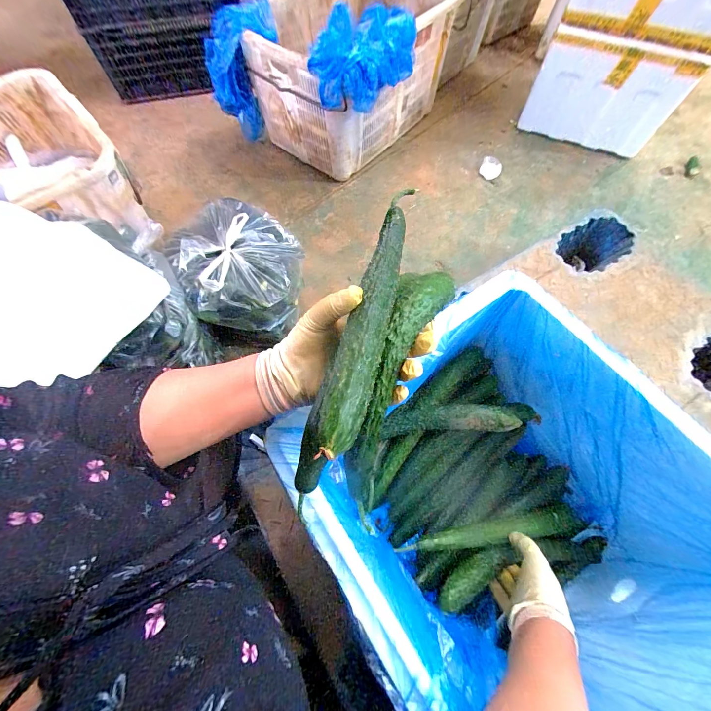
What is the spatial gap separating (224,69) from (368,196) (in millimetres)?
555

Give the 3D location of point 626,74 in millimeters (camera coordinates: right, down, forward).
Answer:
(899, -933, 1021)

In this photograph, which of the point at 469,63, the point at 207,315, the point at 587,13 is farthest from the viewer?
the point at 469,63

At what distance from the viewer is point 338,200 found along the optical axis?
1072 mm

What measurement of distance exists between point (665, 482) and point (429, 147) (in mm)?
1291

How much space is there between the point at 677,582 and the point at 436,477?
31.7 cm

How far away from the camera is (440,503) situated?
0.503m

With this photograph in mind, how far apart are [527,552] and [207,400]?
445 mm

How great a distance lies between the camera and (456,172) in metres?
1.172

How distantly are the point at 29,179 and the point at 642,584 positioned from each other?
4.996ft

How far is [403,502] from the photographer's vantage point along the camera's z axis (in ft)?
1.624

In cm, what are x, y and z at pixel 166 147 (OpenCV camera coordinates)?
(-72.5, -79.5, 118.4)

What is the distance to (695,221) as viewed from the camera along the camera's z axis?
1078 millimetres

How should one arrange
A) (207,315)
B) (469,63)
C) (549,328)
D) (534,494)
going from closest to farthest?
(549,328) → (534,494) → (207,315) → (469,63)

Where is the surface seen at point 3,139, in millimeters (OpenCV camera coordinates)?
(-868, -531, 762)

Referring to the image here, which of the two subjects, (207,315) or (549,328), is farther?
(207,315)

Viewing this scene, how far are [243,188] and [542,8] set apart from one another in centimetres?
217.6

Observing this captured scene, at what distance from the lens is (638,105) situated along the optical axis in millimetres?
1065

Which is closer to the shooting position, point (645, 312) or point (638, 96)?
point (645, 312)

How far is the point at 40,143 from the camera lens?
2.735ft

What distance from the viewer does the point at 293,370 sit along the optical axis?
0.284 meters

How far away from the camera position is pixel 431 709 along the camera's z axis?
0.248m

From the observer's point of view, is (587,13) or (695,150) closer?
(587,13)
